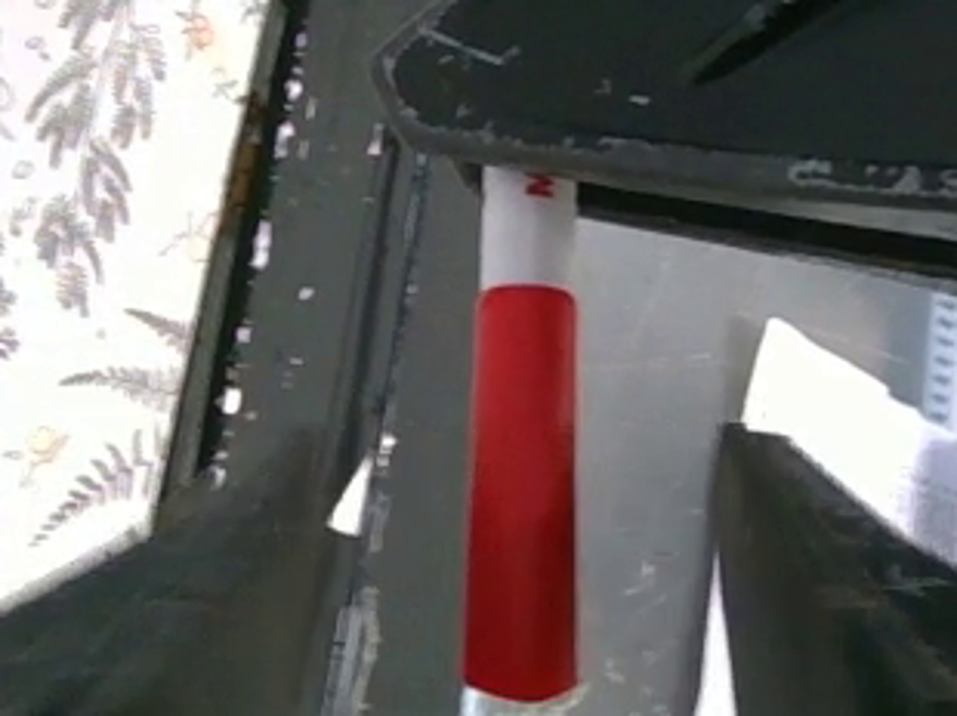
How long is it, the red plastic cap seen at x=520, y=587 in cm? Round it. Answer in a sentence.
My estimate is 4 cm.

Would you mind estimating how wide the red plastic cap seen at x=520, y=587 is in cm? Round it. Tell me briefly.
The red plastic cap seen at x=520, y=587: about 1 cm.

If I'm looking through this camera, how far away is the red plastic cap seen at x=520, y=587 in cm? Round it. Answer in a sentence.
It's roughly 13 cm from the lens.

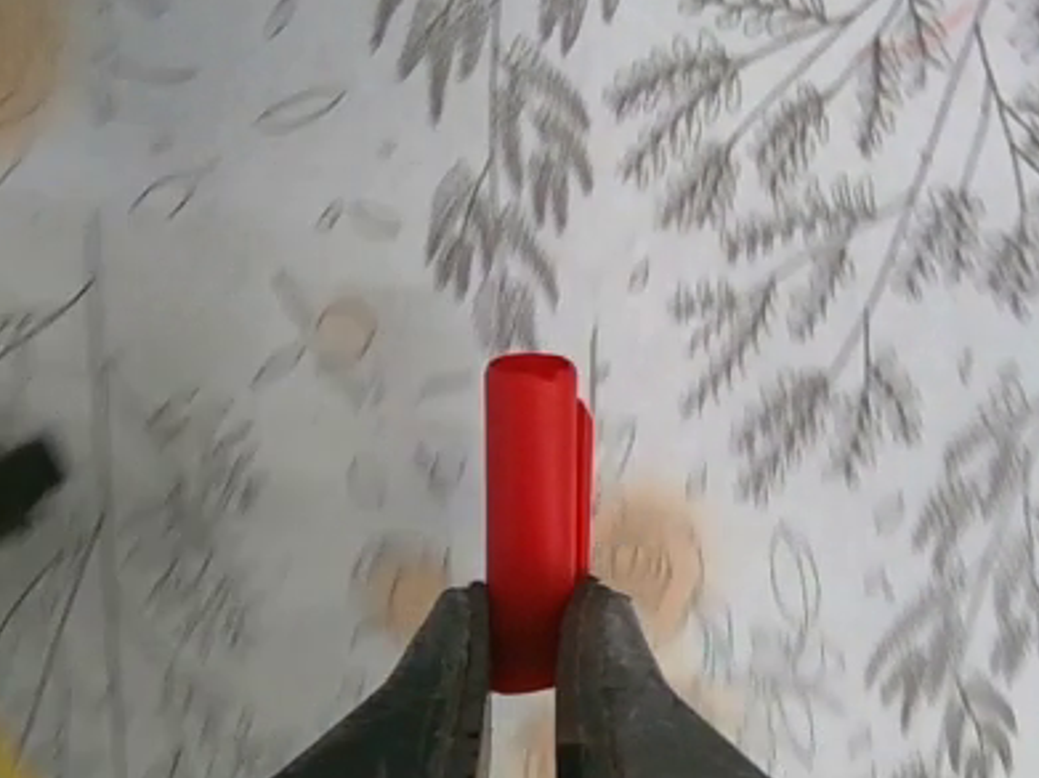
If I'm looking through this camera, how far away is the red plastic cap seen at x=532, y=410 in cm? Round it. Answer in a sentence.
It's roughly 13 cm from the lens.

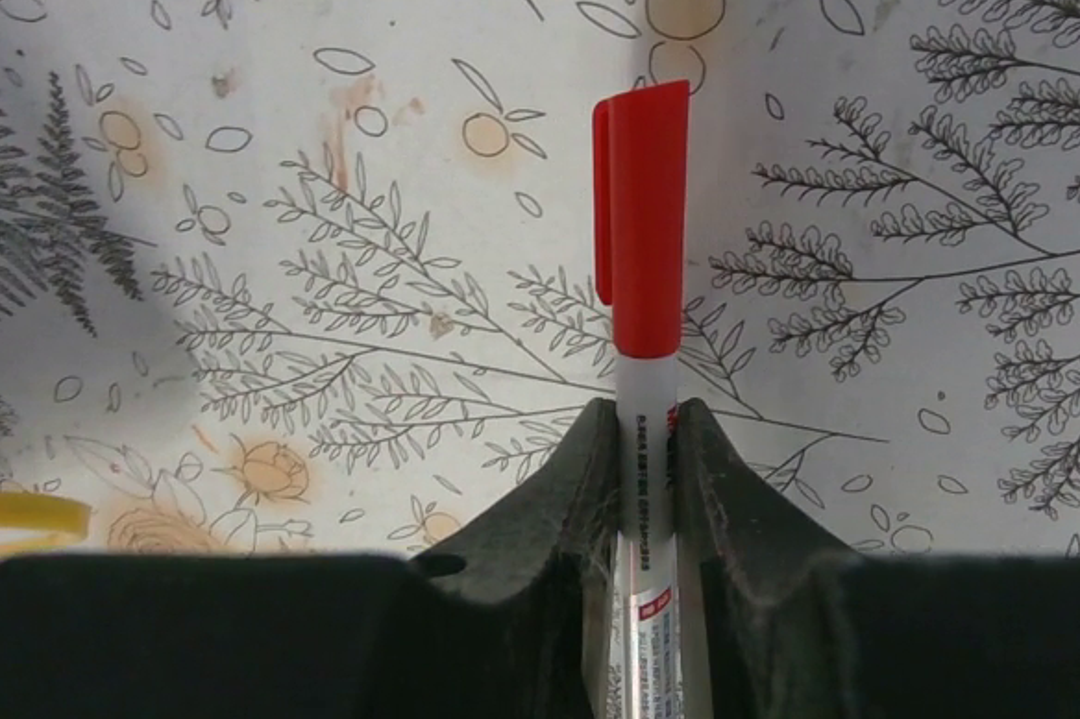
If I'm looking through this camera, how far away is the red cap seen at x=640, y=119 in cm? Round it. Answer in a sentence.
It's roughly 11 cm from the lens.

